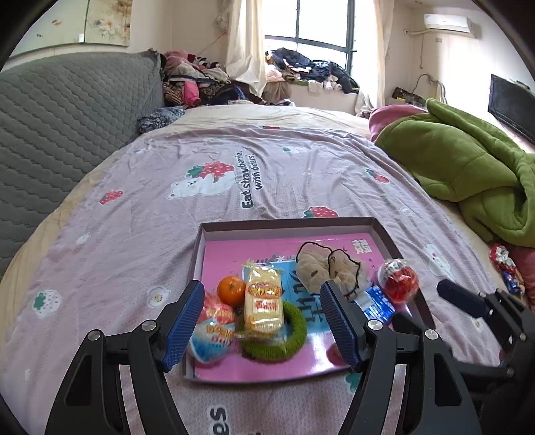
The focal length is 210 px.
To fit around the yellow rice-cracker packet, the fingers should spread 38 millimetres.
